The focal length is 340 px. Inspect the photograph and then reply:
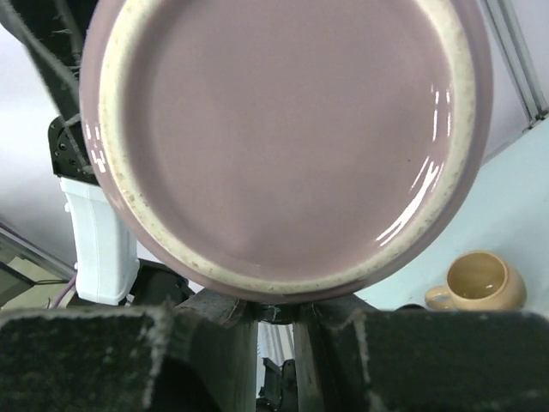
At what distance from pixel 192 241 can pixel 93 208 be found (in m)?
0.27

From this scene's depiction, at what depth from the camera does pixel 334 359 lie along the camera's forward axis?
51mm

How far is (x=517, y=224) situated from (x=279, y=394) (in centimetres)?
51.7

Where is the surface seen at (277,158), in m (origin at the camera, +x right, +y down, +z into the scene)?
(0.000, -0.012, 0.081)

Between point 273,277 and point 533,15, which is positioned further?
point 533,15

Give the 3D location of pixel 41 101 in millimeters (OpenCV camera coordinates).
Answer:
(-419, -188, 587)

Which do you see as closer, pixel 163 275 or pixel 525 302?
pixel 163 275

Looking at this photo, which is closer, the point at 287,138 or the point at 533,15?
the point at 287,138

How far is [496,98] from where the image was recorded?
0.72m

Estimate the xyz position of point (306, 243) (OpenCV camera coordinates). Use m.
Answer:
(0.007, 0.009, 0.084)

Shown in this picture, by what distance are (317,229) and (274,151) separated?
2.2cm

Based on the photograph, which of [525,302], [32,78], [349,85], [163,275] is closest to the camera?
[349,85]

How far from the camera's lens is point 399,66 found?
75 mm

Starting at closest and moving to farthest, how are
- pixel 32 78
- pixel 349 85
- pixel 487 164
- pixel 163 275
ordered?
pixel 349 85, pixel 163 275, pixel 32 78, pixel 487 164

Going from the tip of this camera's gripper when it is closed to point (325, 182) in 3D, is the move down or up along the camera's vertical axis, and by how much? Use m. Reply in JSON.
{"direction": "up", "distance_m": 0.023}

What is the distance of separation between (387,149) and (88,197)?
0.957 ft

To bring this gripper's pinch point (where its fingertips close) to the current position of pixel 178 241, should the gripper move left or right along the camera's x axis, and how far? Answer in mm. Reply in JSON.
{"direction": "left", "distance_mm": 24}

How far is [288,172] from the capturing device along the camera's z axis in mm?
81

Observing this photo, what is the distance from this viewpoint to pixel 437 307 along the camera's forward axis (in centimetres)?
53.9

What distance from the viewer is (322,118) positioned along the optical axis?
7.9 centimetres

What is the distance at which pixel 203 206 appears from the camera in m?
0.08

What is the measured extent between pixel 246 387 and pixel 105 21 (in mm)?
86

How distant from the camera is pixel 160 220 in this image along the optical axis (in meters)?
0.08

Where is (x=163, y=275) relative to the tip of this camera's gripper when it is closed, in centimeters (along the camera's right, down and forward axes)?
(-15.2, 7.3, 29.8)

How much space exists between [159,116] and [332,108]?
0.04m

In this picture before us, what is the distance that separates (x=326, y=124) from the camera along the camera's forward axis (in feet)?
0.26

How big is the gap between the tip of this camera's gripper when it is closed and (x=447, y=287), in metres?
0.45
